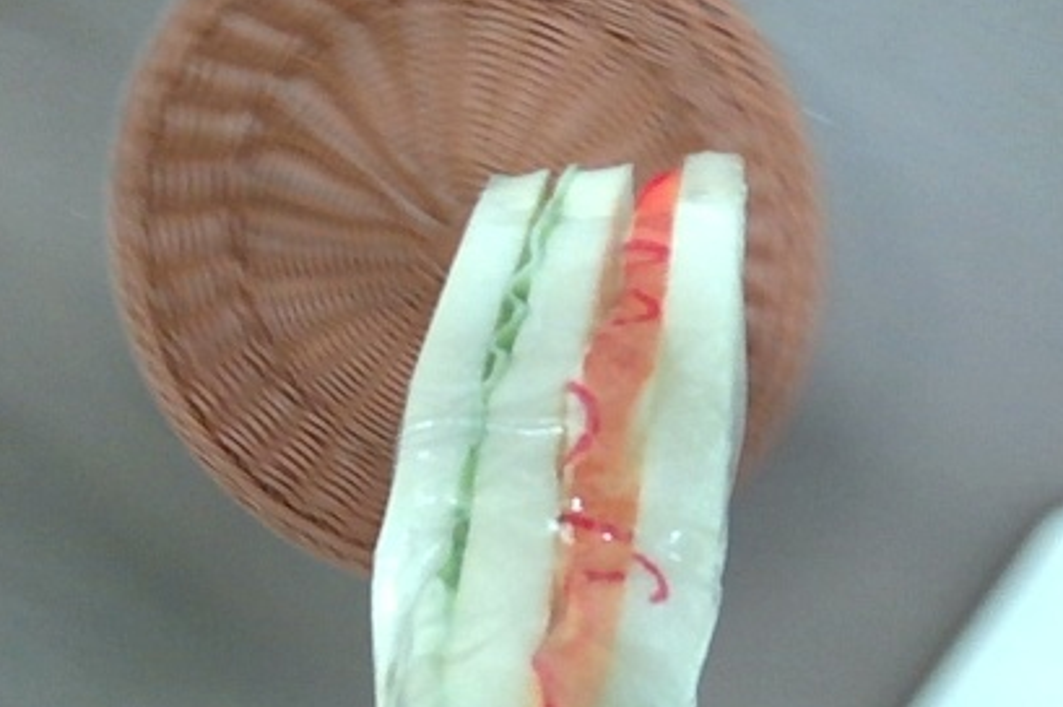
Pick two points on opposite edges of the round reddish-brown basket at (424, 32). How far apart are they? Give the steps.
Physical span ≈ 28.7 cm
Opposite edges: (121, 290), (793, 107)
Apparent span = √((793 − 121)² + (290 − 107)²) = 696 px
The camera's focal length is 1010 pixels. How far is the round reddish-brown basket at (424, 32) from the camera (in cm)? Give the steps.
Distance from the camera = focal length × physical span / apparent span = 1010 × 28.7 / 696 = 41.6 cm
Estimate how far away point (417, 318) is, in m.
0.457
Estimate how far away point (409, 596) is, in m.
0.133
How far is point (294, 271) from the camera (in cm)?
46.0
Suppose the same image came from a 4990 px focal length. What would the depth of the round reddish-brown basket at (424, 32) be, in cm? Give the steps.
Distance from the camera = focal length × physical span / apparent span = 4990 × 28.7 / 696 = 205.8 cm
